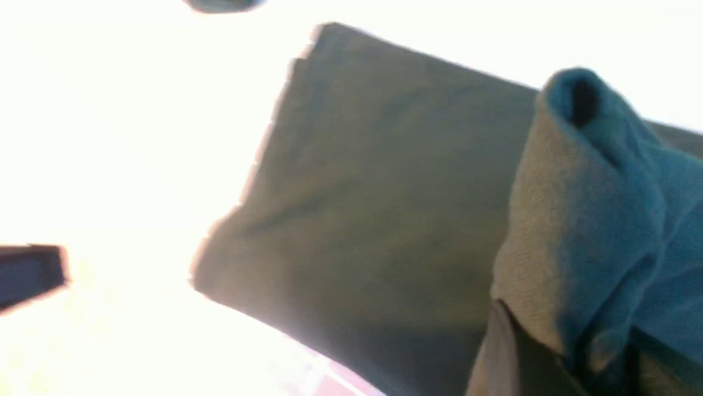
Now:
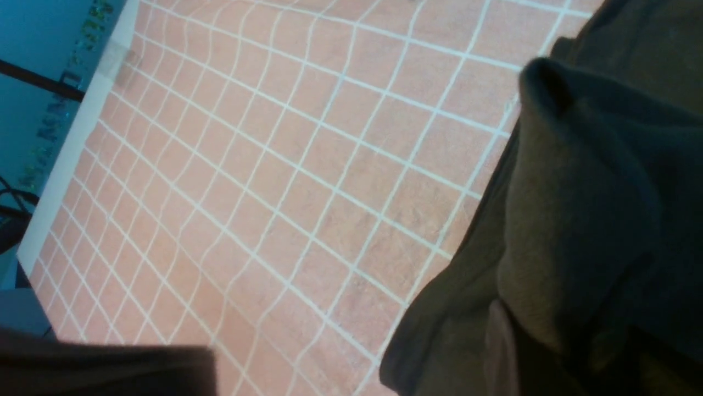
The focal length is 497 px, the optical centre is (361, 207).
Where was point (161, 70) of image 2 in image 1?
out of view
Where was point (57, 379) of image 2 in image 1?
moved
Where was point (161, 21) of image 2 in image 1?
out of view
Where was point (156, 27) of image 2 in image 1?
out of view
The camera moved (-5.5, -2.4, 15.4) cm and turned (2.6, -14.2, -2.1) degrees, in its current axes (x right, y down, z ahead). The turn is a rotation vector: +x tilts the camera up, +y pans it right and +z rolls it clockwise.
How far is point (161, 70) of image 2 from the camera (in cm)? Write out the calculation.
Same point in image 1: out of view, so can't triangulate
Depth by eye: about 60.6 cm
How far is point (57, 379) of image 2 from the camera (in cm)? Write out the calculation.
Same point in image 1: it moved, so can't triangulate
Depth by eye: about 14.3 cm
